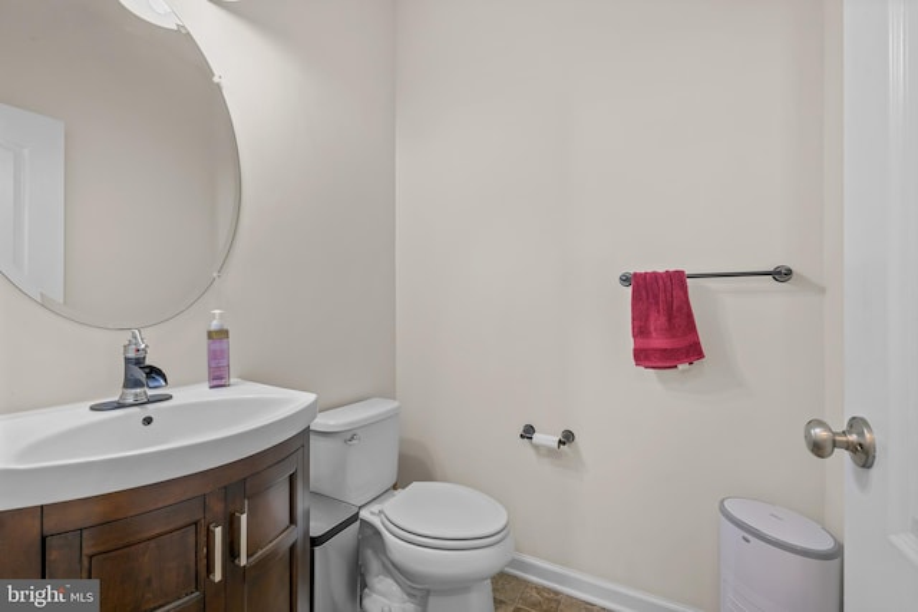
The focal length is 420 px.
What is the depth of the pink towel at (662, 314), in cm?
140.3
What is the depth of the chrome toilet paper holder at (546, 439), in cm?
165.7
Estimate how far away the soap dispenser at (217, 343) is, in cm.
123.2
